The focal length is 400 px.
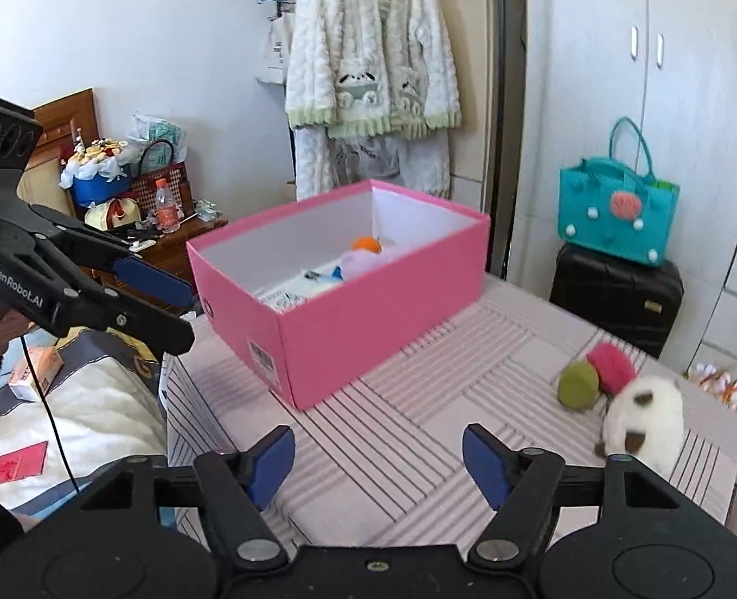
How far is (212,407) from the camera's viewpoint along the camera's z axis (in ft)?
1.171

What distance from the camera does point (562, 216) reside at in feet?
3.066

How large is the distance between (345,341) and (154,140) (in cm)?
123.2

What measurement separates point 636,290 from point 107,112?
171.2 centimetres

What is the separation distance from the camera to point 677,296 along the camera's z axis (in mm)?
771

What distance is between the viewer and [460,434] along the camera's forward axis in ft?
1.058

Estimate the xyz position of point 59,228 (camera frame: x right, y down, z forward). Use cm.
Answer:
(-18.1, -4.8, 18.5)

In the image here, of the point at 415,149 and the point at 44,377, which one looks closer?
the point at 44,377

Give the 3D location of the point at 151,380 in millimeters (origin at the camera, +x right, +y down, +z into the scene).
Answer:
(-549, 191, 900)

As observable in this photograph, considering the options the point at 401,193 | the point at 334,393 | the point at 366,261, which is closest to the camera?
the point at 334,393

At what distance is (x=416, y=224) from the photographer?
1.759 feet

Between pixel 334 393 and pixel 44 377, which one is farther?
pixel 44 377

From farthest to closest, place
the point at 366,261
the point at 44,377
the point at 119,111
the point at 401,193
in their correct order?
the point at 119,111, the point at 44,377, the point at 401,193, the point at 366,261

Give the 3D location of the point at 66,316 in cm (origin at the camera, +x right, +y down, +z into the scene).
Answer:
(-12.7, 0.3, 13.5)

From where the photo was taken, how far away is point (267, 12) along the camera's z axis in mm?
1300

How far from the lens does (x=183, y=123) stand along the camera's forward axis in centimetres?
133.1

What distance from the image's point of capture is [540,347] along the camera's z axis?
416mm

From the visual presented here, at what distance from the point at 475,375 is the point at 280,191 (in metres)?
1.538

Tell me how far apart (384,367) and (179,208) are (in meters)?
1.084

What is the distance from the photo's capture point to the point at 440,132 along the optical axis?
1300mm

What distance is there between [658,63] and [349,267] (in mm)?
991

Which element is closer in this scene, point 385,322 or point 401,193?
point 385,322

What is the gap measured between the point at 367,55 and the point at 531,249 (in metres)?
0.772
